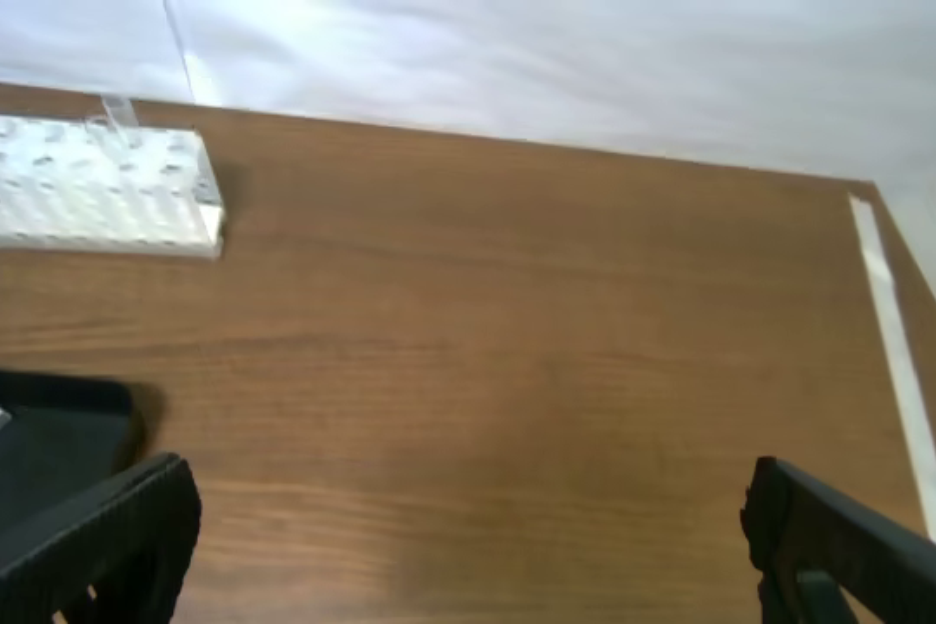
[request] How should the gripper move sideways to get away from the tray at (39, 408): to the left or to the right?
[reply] right
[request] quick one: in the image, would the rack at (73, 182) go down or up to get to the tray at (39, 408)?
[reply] down
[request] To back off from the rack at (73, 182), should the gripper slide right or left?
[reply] right
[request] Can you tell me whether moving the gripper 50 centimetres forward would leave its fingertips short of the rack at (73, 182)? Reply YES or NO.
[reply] NO
